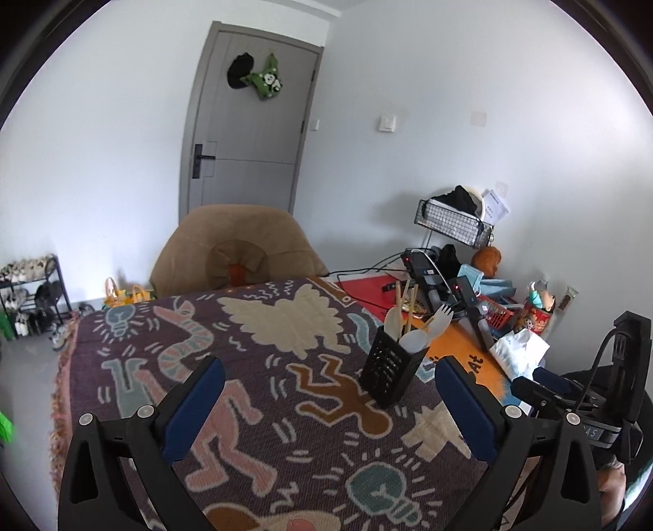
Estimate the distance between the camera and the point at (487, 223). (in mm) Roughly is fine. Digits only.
724

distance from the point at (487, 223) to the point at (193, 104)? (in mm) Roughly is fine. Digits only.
1703

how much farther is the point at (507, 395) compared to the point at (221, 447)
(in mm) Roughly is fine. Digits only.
161

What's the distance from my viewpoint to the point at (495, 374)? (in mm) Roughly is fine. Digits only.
477

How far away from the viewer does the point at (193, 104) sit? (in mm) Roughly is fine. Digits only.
1097

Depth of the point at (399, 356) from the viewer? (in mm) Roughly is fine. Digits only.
333

